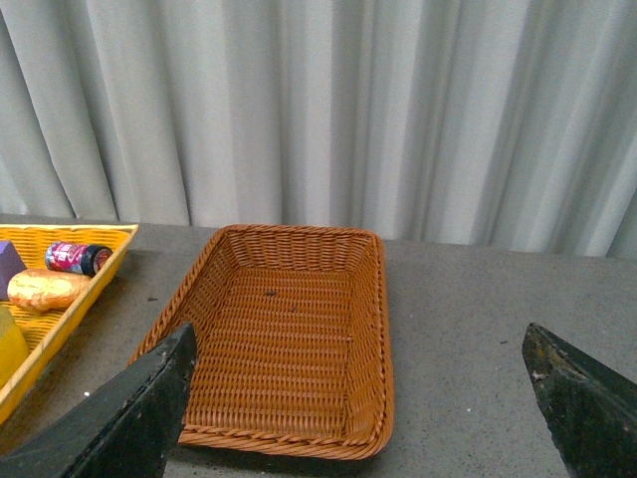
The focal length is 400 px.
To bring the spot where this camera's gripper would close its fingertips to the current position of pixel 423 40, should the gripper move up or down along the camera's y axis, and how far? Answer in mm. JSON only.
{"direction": "up", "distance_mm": 312}

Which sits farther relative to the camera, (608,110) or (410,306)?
(608,110)

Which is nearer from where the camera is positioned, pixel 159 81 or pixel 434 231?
pixel 159 81

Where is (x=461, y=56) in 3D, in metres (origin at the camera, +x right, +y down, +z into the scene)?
(0.212, -0.280, 0.588)

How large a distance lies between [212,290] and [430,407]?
0.989 ft

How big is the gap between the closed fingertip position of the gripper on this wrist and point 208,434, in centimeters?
26.4

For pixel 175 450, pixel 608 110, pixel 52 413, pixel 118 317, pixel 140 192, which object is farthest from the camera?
pixel 140 192

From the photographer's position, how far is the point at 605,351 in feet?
1.57

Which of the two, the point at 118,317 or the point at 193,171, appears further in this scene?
the point at 193,171

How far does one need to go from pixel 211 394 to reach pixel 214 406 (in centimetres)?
1.5

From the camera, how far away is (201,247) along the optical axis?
0.69m

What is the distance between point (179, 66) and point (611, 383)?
0.68 metres

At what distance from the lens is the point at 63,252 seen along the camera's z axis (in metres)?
0.57

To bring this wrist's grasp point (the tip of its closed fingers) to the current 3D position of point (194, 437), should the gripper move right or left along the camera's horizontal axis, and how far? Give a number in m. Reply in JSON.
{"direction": "left", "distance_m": 0.106}

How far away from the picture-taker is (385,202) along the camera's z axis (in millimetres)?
701

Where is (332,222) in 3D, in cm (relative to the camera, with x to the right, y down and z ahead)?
(2.5, -3.8, 71.4)

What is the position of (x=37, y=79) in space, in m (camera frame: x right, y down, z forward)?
(-0.437, -0.256, 0.610)

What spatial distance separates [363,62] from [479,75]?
0.17 m

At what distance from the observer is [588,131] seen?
1.944 ft

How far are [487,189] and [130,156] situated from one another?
1.980 ft

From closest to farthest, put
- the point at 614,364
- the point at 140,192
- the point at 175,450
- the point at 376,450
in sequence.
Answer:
the point at 376,450
the point at 175,450
the point at 614,364
the point at 140,192

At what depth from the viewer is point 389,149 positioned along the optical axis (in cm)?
65.2

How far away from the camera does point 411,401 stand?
413 millimetres

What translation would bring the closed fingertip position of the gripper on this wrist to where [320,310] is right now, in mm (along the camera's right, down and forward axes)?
(-5, 65, 421)

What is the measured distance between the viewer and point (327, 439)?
0.31m

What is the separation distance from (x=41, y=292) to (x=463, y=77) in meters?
0.66

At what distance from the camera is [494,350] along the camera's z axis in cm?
48.1
